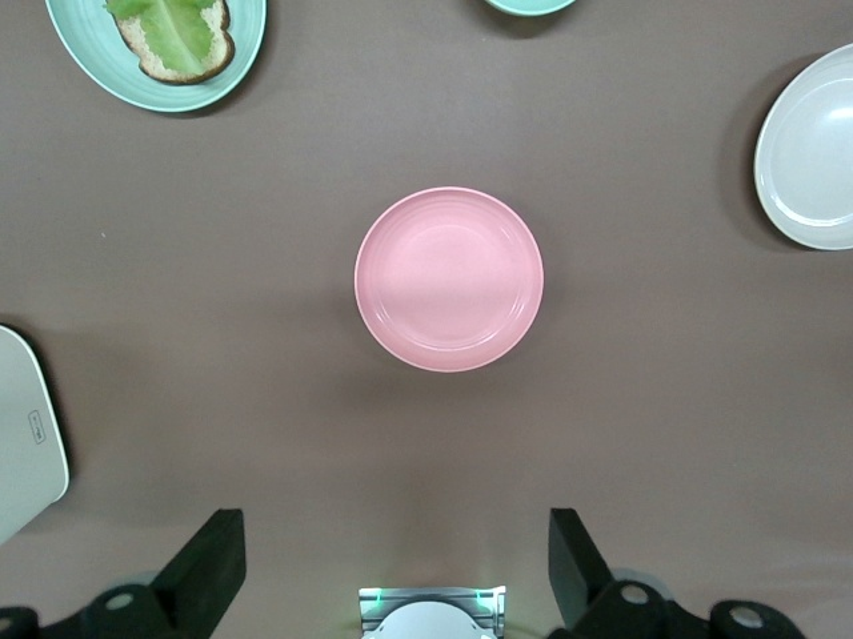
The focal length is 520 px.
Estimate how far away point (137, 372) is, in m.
0.592
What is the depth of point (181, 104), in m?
0.497
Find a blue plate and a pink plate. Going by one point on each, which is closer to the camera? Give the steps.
Blue plate: pixel (87, 29), depth ~ 48.2 cm
Pink plate: pixel (448, 265), depth ~ 55.9 cm
Depths: 48.2 < 55.9
Closer to the camera: blue plate
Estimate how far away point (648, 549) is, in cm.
66.1
